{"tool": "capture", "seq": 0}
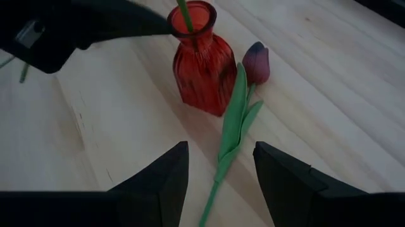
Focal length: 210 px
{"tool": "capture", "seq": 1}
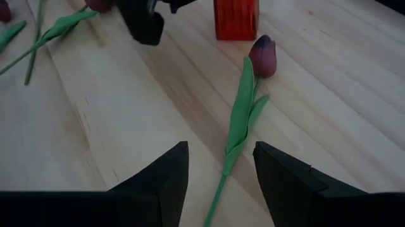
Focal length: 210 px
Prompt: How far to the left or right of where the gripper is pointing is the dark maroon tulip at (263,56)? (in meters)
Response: Right: 0.051 m

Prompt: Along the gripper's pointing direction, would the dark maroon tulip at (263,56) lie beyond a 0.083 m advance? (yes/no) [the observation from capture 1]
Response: Yes

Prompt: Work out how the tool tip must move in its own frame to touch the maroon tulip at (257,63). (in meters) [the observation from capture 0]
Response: Right: 0.046 m, then up: 0.030 m, then forward: 0.128 m

